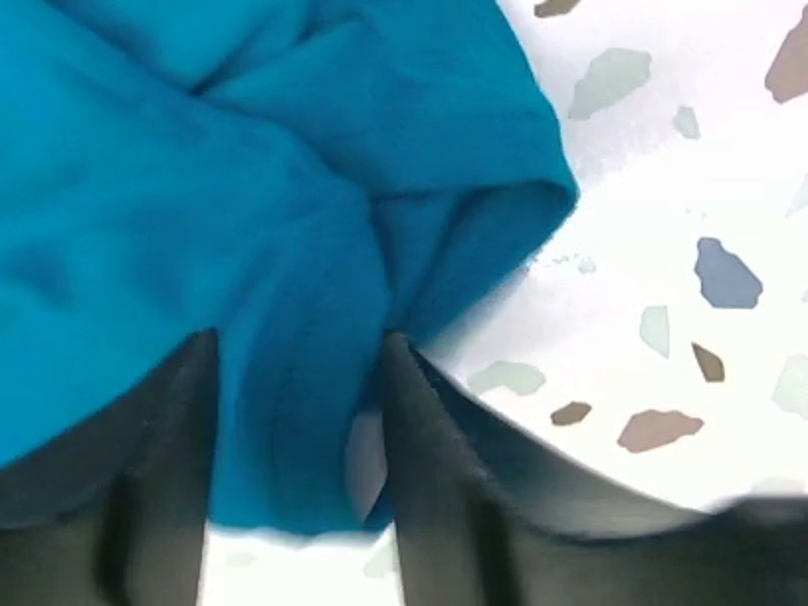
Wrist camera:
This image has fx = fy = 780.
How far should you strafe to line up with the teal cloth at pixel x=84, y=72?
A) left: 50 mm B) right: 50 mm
A

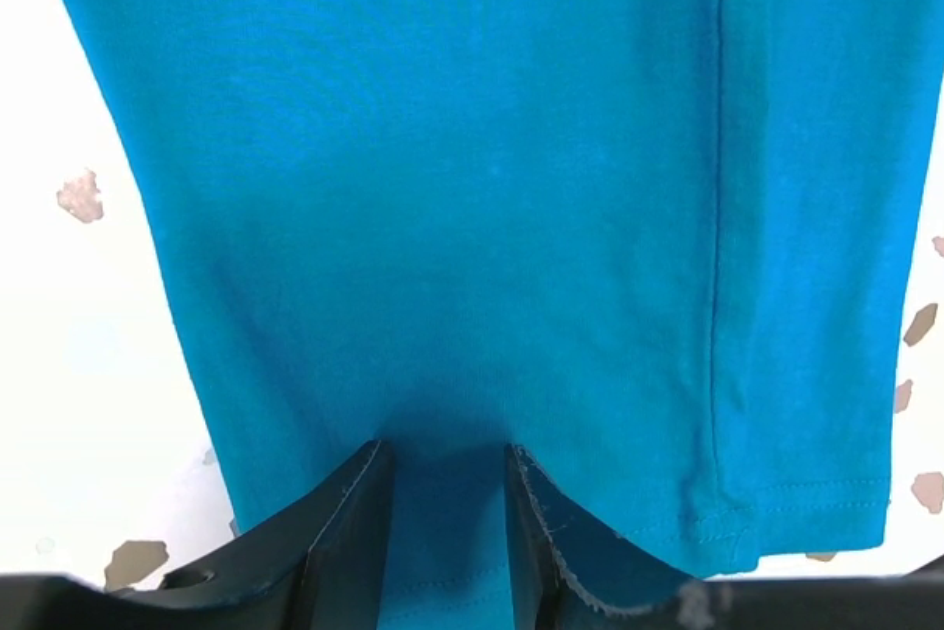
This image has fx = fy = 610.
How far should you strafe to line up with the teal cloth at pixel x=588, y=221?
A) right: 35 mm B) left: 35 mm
A

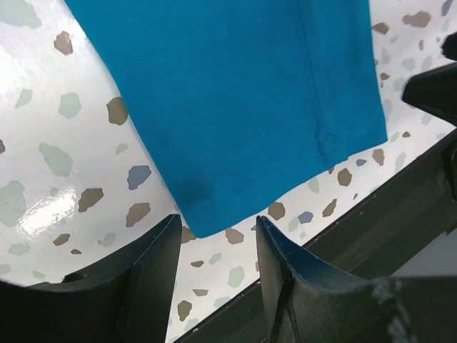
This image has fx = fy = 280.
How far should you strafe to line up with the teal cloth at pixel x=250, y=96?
right: 20 mm

